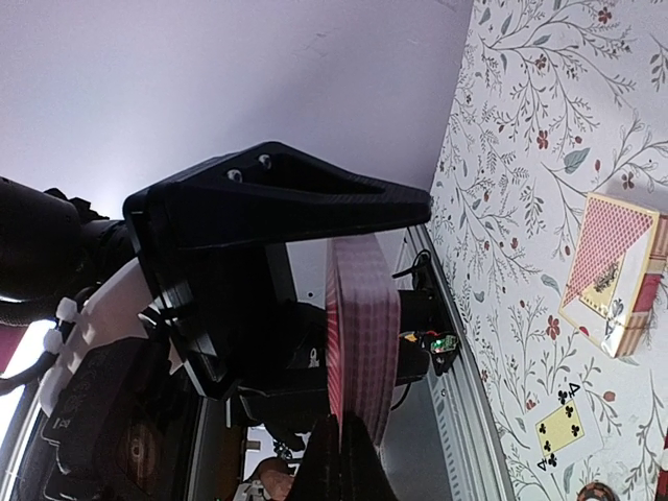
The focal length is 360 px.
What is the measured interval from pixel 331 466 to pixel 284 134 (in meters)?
0.57

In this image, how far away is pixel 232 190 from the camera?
3.98 inches

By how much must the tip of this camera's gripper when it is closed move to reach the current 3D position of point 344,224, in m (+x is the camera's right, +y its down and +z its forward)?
(0.001, -0.059, 0.010)

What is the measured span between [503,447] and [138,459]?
341mm

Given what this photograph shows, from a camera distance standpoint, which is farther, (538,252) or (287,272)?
(538,252)

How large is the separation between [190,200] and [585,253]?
0.23 meters

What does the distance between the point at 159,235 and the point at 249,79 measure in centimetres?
48.7

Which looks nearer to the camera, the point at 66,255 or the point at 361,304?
the point at 361,304

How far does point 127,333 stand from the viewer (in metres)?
0.11

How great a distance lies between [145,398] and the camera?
0.08 meters

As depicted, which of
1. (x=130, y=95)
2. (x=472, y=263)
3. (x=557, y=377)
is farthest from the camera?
(x=130, y=95)

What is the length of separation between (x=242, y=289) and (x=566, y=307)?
0.21 metres

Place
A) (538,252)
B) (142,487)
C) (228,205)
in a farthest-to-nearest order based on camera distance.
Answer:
(538,252), (228,205), (142,487)

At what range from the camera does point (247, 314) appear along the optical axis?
0.496ft

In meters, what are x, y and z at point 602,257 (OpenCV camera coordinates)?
(0.168, 0.005, 0.181)

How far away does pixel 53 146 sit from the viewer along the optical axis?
21.40 inches

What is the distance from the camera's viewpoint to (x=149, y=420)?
83 mm

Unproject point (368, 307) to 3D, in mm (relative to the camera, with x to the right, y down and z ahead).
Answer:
(7, 13, 76)

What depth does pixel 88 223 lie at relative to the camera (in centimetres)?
16.7

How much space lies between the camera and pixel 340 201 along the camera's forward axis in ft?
0.34

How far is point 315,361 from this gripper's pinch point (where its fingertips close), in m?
0.07

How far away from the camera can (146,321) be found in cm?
12.6

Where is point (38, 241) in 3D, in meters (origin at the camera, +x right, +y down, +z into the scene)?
(-0.132, -0.003, 0.120)

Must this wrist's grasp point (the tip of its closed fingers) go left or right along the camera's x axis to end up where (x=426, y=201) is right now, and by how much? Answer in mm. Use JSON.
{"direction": "right", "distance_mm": 26}

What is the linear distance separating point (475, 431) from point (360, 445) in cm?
35.9

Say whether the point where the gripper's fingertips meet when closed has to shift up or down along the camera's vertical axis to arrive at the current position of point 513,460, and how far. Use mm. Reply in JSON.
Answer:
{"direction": "down", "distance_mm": 150}

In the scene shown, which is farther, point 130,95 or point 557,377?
point 130,95
